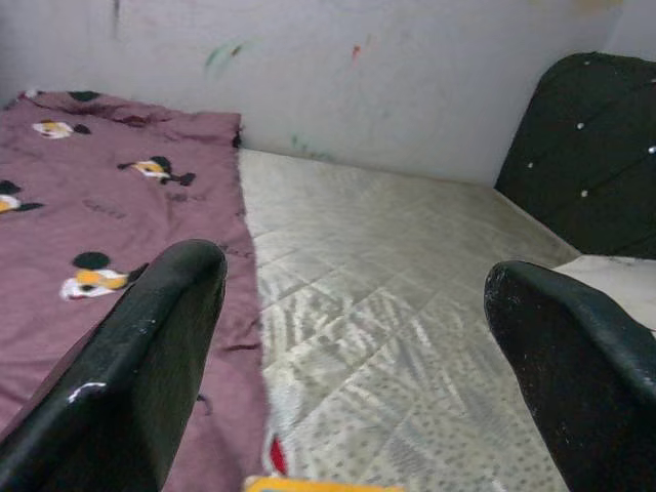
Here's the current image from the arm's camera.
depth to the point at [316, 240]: 0.983 meters
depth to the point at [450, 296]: 0.898 meters
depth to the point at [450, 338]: 0.768 meters
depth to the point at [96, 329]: 0.064 meters
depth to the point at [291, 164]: 1.425 meters
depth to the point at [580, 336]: 0.069 meters
